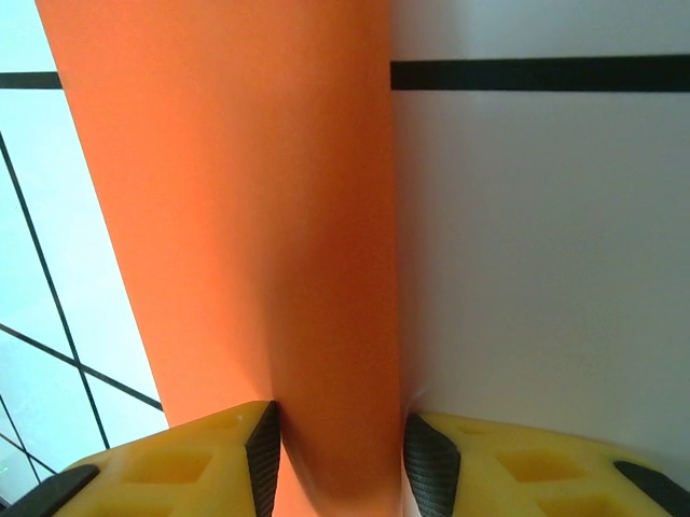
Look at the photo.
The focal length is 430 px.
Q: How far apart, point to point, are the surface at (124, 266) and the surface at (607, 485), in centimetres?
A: 10.7 cm.
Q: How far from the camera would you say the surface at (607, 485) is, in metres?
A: 0.057 m.
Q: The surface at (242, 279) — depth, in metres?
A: 0.083 m.
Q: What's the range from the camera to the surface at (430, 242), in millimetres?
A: 65 mm.
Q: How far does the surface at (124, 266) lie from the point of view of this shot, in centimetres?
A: 10.5 cm.
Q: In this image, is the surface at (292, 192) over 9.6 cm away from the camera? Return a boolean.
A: False
